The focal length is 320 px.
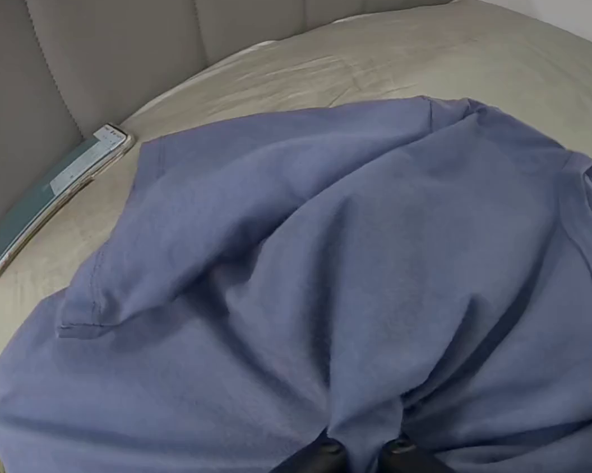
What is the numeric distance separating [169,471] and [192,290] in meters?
0.075

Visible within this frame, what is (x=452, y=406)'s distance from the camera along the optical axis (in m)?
0.091

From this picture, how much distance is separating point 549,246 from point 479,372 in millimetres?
79

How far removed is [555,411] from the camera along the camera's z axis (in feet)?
0.251

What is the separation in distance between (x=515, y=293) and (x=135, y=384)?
16.1 centimetres

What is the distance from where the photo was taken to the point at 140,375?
11.6 cm

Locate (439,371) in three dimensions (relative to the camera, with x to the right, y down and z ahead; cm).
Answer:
(4.8, 4.6, 9.4)

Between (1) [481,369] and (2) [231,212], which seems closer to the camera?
(1) [481,369]

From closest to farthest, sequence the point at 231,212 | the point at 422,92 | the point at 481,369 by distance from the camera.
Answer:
the point at 481,369, the point at 231,212, the point at 422,92

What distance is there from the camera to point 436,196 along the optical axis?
137mm

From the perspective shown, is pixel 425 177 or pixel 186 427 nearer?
pixel 186 427

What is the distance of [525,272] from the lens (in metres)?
0.110

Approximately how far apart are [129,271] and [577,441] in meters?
0.202

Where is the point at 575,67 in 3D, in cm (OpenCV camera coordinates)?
(39.8, -29.0, 31.7)

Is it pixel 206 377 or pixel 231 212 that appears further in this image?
pixel 231 212

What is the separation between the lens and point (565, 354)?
8.9 centimetres

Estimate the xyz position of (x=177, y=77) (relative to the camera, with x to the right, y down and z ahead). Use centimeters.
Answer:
(-13.9, -18.0, 32.5)

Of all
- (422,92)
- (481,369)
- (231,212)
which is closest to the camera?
(481,369)

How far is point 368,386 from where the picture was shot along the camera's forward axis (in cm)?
8.8

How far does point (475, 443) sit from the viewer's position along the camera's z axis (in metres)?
0.084

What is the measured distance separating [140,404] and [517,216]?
0.190 m

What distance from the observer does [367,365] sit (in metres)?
0.092

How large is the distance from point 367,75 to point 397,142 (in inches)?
5.70
